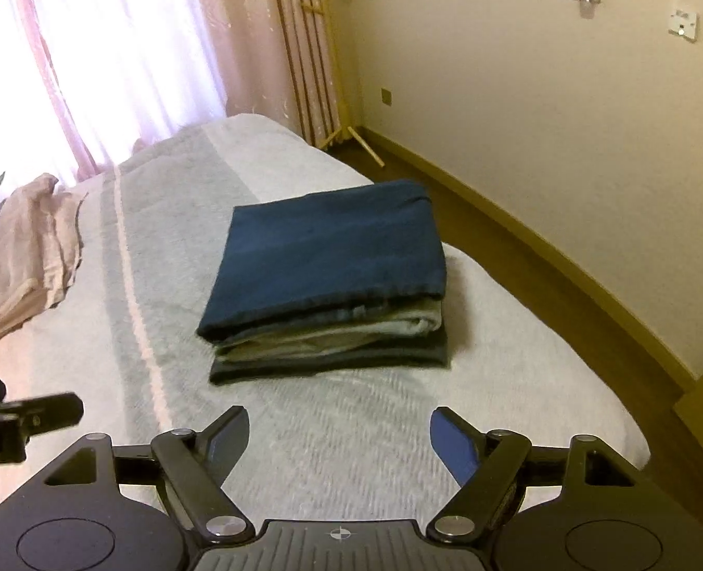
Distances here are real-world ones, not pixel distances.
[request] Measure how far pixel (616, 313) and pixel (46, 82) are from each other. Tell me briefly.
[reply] approx 2.49 metres
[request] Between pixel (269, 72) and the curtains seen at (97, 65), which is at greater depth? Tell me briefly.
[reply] Pixel (269, 72), it's more distant.
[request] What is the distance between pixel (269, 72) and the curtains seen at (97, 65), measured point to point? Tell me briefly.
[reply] It's about 0.82 metres.
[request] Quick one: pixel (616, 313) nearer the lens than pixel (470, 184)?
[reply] yes
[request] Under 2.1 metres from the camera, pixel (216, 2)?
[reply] yes
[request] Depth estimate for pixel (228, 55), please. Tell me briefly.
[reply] 1.52 metres.
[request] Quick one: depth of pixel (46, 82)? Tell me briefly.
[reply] Its depth is about 1.11 metres.
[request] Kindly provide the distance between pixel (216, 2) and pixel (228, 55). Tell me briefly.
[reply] Estimated: 0.28 metres.
